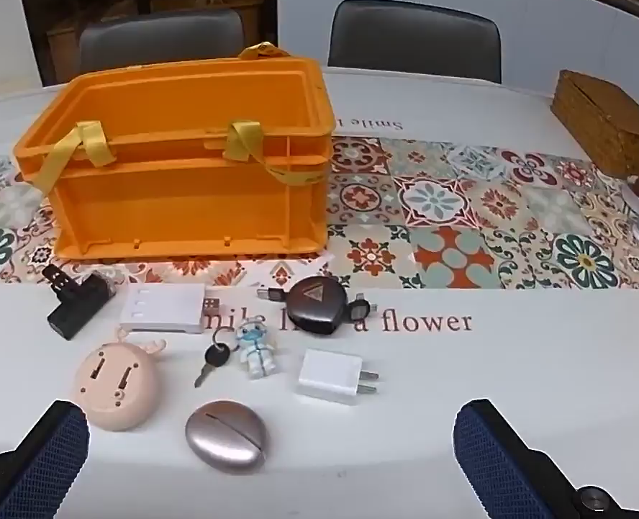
Q1. How far away does pixel <256, 39> sit from the point where this was shot? Report lengths in centimeters. Return JSON.
A1. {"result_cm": 136.3}

Q2. What's the camera depth reading for pixel <404, 186>? Report lengths in centimeters. Return JSON.
A2. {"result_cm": 55.4}

Q3. Ranking pixel <153, 417> and pixel <222, 307> by distance from the camera, which comes out farther? Return JSON.
A3. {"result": "pixel <222, 307>"}

Q4. Estimate depth: pixel <581, 453>. Report lengths in centimeters. Return JSON.
A4. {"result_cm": 31.0}

